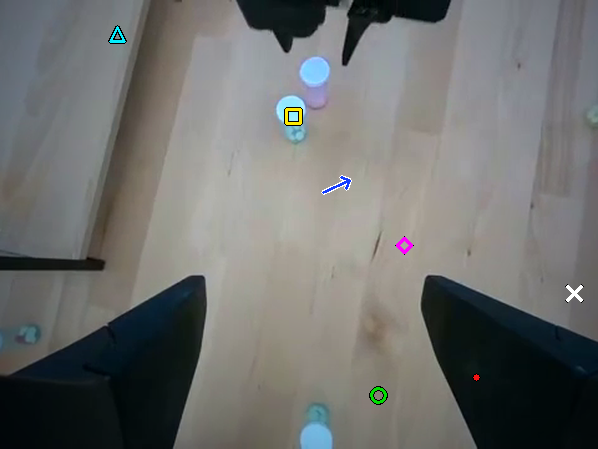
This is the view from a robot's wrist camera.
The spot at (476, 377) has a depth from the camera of 8.2 centimeters.
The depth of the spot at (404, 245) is 40.9 centimeters.
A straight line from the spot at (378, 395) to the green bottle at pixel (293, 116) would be 27.7 centimeters long.
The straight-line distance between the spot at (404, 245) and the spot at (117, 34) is 36.6 centimeters.
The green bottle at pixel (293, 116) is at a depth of 37.0 centimeters.
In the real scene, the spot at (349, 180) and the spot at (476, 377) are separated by 34.8 centimeters, point to point.
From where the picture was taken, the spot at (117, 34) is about 40.9 centimeters away.
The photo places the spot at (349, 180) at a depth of 42.1 centimeters.
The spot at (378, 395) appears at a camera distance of 39.1 centimeters.
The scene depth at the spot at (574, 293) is 39.4 centimeters.
